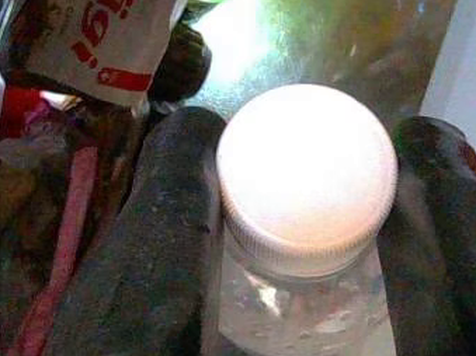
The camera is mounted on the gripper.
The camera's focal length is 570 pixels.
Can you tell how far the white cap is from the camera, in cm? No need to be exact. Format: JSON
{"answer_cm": 9}
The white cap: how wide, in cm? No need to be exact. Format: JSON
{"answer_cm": 3}
